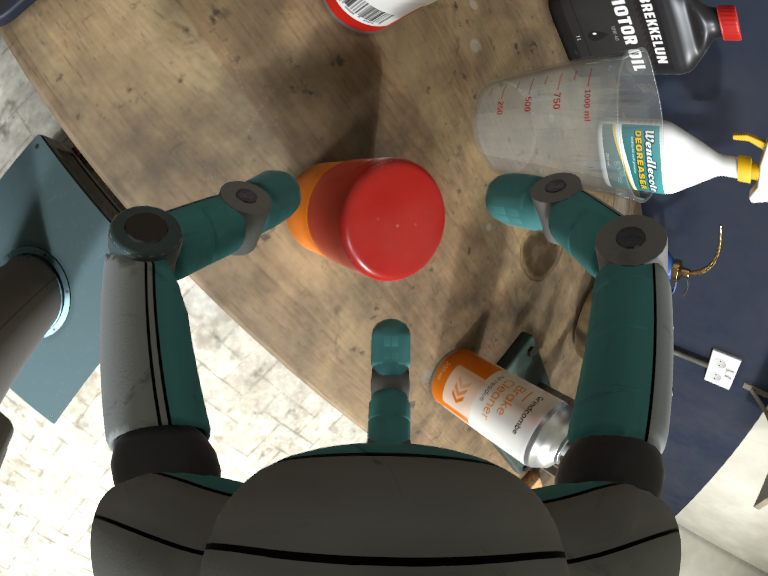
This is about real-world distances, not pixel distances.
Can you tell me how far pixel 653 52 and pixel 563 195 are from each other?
356 millimetres

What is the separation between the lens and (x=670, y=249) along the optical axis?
58.3 cm

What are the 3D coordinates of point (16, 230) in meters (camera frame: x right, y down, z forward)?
(-0.768, -0.120, 0.474)

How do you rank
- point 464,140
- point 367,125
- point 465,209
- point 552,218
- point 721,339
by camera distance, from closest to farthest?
point 552,218, point 367,125, point 464,140, point 465,209, point 721,339

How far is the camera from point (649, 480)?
0.046m

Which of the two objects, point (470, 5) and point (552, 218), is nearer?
point (552, 218)

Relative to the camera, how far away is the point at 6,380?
0.948 ft

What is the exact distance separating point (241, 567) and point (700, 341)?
3.334 feet

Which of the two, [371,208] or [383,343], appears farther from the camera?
[383,343]

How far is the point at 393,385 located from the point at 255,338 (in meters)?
0.118

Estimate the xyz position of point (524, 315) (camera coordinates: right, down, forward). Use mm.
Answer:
(171, 33, 419)

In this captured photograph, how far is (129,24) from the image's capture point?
0.142 m

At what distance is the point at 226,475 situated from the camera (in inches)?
47.87

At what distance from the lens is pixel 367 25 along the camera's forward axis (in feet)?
0.692

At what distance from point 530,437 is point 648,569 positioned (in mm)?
249

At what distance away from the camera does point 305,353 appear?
0.273 metres

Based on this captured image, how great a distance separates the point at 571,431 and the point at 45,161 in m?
0.888

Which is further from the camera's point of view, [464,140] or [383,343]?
[464,140]

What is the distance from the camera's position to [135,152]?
17.3cm

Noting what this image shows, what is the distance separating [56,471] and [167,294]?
1.520 meters

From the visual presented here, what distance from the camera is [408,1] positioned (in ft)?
0.565

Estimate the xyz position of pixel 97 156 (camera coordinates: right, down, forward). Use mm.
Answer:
(-171, -79, 160)

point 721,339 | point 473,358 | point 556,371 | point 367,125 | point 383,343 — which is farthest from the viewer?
point 721,339
